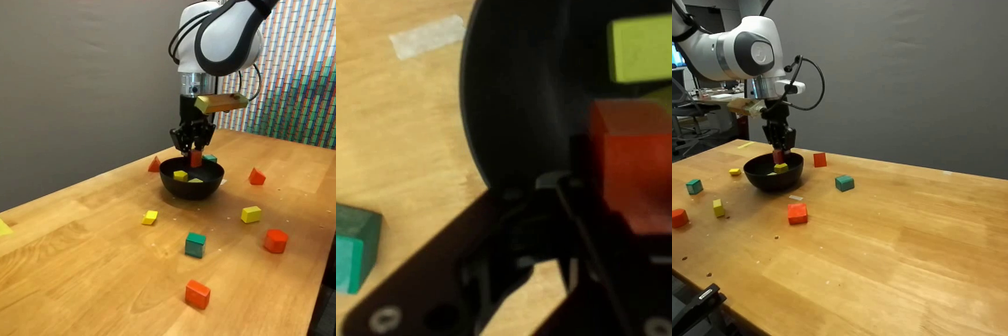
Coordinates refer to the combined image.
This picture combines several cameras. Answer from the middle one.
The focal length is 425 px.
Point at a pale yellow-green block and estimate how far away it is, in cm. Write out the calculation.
Position in the image: (650, 50)
Edges: (646, 16), (652, 82)
Apparent size = sqrt((652 - 646)^2 + (82 - 16)^2) = 66 px
True size ≈ 3.0 cm
Distance from the camera = focal length * true size / apparent size = 425 * 3.0 / 66 = 19.3 cm
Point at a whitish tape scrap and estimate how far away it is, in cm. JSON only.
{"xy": [428, 36], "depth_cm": 22.2}
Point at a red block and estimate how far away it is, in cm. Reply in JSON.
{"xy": [646, 179], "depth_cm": 13.7}
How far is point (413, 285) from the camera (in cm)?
8.5
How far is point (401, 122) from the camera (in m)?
0.239
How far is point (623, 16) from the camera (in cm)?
21.4
